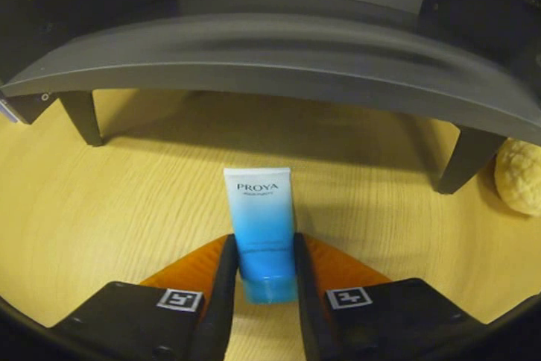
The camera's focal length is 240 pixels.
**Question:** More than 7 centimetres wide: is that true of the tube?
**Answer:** No

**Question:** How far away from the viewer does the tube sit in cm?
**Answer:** 12.7 centimetres or so.

